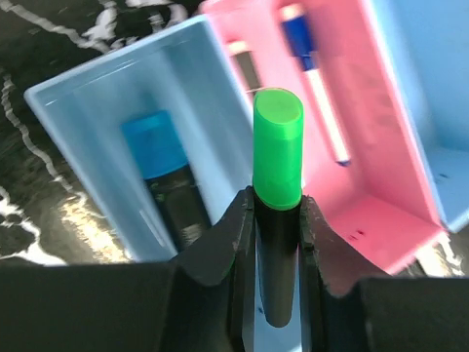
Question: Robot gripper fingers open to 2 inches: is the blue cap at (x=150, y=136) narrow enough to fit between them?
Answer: Yep

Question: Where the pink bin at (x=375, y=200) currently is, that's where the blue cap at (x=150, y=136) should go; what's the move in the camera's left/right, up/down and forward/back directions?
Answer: Right by 5.4 inches, then down by 1.7 inches, then forward by 2.7 inches

